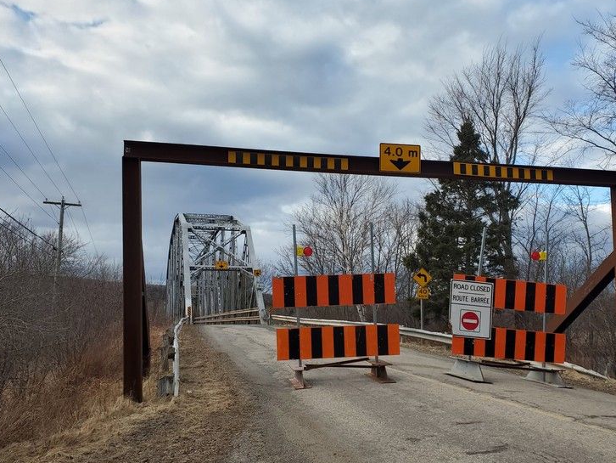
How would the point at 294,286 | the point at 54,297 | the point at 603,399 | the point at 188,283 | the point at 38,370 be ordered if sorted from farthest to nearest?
the point at 188,283
the point at 54,297
the point at 38,370
the point at 294,286
the point at 603,399

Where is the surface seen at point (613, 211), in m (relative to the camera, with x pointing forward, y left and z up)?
(11.87, -6.55, 0.42)

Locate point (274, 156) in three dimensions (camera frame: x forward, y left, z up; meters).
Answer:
(11.06, 0.63, 1.41)

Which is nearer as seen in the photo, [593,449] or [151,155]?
[593,449]

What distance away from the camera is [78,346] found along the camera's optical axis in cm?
1678

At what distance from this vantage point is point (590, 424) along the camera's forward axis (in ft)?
21.0

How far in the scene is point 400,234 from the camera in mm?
42212

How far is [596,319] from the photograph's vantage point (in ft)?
71.6

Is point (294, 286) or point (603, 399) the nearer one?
point (603, 399)

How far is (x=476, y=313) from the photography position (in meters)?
10.3

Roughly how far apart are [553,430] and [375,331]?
4604mm

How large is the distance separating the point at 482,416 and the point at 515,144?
24.3 m

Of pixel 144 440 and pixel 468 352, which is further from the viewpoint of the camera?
pixel 468 352

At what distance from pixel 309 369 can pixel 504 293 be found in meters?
3.96

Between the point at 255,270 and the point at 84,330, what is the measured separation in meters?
23.1

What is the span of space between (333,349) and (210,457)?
4686 millimetres

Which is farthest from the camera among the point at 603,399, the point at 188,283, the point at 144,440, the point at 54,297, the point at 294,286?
the point at 188,283

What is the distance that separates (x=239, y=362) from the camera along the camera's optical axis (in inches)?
548

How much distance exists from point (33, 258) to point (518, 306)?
51.1 ft

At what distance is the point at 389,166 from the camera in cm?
1135

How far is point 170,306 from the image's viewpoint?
66525 millimetres

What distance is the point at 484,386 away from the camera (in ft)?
30.8

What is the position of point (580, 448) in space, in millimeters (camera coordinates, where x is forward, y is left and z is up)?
(5333, -2670, -2120)
